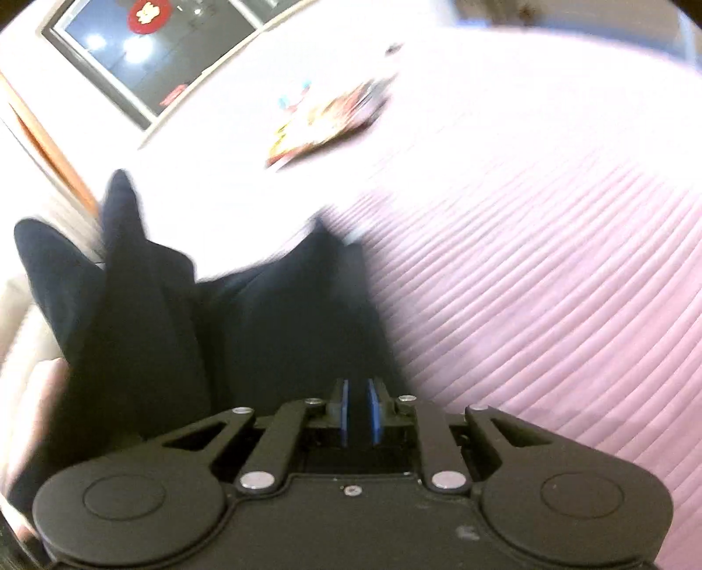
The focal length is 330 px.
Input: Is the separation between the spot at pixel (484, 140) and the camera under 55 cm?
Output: Yes.
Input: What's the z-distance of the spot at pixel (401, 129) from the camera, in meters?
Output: 0.516 m.
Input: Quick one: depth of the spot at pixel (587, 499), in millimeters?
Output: 44 mm.
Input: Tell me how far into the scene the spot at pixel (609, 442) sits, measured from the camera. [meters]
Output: 0.153 m.
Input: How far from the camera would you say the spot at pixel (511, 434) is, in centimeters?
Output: 7.9 cm.
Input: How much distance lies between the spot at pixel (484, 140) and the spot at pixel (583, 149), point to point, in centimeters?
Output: 14.2 cm.
